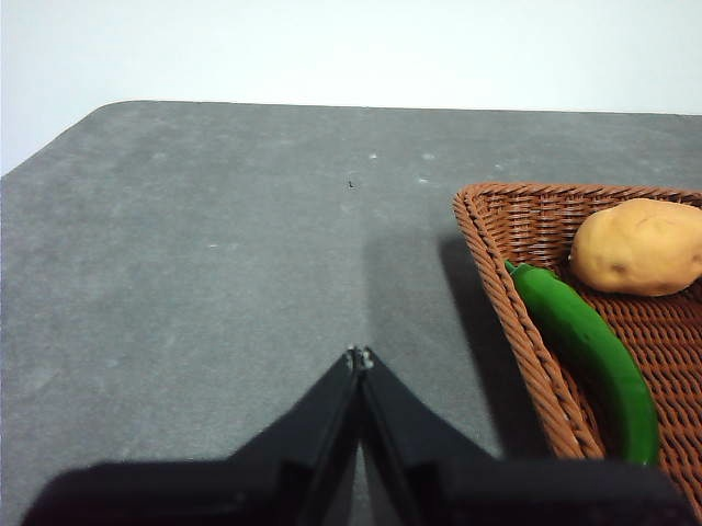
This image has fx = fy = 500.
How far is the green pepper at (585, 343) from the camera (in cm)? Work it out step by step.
Actual size ≈ 12.5 cm
Edges: (537, 267), (657, 457)
Size in pixels = sqrt((657 - 537)^2 + (457 - 267)^2) = 225 px
Depth = focal length * actual size / size in pixels = 500 * 12.5 / 225 = 27.8 cm
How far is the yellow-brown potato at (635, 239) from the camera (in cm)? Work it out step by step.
Actual size ≈ 6.2 cm
Edges: (635, 199), (635, 294)
Size in pixels = 294 - 199 = 95 px
Depth = focal length * actual size / size in pixels = 500 * 6.2 / 95 = 32.6 cm
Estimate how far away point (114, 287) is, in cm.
34.8
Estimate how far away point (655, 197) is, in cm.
36.3
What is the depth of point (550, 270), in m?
0.373
